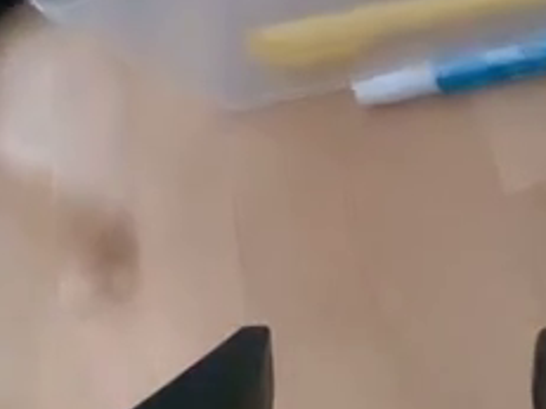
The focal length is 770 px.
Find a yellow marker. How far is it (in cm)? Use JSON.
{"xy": [322, 39], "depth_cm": 24.4}
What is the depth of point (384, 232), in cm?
24.1
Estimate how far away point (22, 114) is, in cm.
38.8
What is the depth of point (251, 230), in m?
0.27
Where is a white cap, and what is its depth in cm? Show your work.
Pixel: (407, 83)
Opposite edges: (356, 95), (434, 76)
Span in the image = sqrt((434 - 356)^2 + (95 - 76)^2) = 80 px
Real span: about 2.8 cm
Depth = focal length * real span / span in the image = 770 * 2.8 / 80 = 26.9 cm
